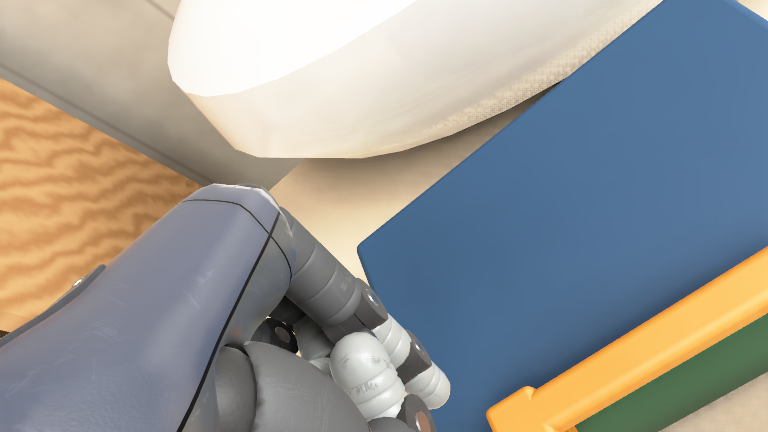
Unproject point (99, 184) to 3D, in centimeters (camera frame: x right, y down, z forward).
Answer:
(-42.2, -4.7, 83.4)

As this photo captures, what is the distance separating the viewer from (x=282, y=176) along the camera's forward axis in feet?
4.259

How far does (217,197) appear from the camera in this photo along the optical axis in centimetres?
12.9

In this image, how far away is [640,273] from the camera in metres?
0.222

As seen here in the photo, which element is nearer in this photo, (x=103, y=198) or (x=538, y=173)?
(x=538, y=173)

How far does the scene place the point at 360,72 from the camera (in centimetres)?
35.3

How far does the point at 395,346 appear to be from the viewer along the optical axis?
16.9 centimetres

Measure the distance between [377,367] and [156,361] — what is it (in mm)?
75

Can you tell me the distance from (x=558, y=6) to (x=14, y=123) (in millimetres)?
763

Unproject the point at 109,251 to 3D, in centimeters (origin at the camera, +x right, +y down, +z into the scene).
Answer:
(-37.3, 4.8, 76.4)

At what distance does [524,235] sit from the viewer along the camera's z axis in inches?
10.24

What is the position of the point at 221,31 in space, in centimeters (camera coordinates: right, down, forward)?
(-12.0, -13.7, 41.7)

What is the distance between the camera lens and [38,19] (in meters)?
0.913

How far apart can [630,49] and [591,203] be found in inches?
3.14

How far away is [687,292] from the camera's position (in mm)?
209

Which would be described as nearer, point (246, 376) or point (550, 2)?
point (246, 376)

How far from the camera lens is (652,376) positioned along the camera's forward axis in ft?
0.627

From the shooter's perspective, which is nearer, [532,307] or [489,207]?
[532,307]

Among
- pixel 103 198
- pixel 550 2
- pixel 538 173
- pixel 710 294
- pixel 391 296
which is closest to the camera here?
pixel 710 294

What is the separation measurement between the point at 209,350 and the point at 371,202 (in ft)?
1.304

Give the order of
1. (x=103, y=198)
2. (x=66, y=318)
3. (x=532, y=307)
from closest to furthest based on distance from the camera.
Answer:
(x=66, y=318) < (x=532, y=307) < (x=103, y=198)

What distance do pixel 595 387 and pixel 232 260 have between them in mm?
143

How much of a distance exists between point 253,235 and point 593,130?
192 millimetres
